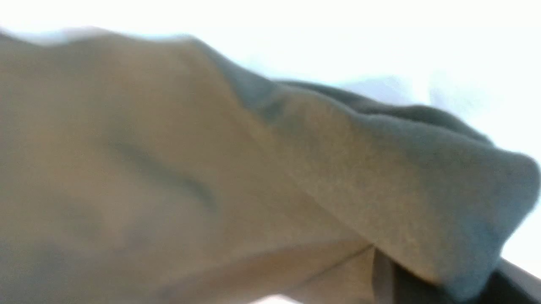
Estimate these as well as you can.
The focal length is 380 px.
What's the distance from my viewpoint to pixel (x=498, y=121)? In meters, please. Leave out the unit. 0.194
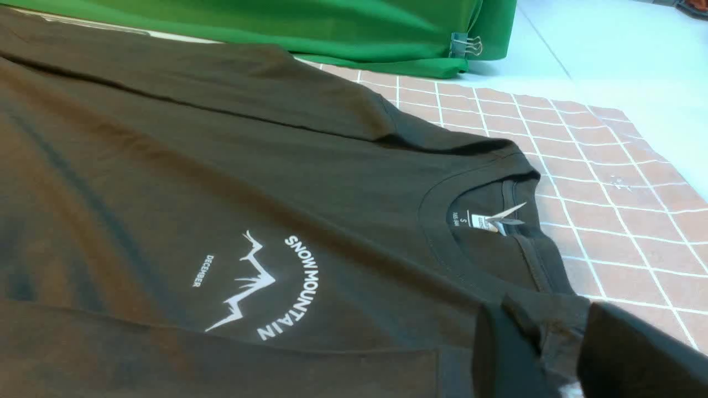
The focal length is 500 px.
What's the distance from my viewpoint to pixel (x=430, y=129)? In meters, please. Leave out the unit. 0.516
